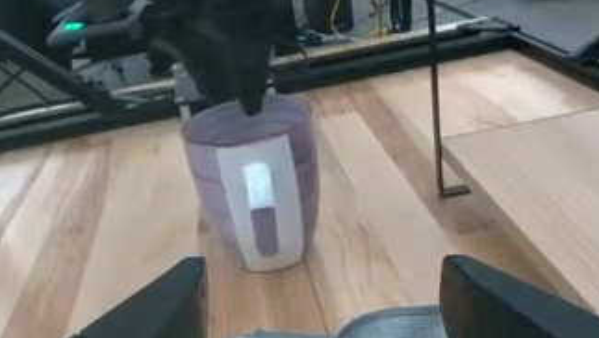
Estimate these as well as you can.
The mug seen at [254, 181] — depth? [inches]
14 in

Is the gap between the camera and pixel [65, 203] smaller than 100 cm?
yes

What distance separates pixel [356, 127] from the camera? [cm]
63 cm

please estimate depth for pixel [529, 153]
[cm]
42 cm

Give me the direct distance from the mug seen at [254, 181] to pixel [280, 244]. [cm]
6 cm

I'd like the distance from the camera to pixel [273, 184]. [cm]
37 cm

